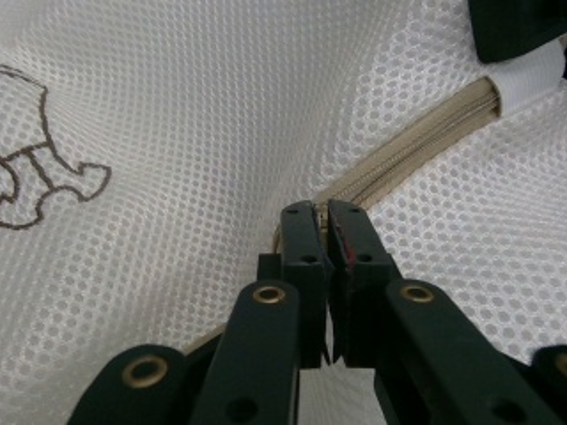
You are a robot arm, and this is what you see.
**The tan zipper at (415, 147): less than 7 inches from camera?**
Yes

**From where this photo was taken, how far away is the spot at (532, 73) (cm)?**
Depth: 12.8 centimeters.

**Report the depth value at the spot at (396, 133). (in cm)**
That's 10.2 centimeters.

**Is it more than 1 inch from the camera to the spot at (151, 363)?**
Yes

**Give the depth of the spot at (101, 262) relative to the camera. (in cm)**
Approximately 14.1 centimeters.

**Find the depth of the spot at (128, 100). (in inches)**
Roughly 7.2 inches.

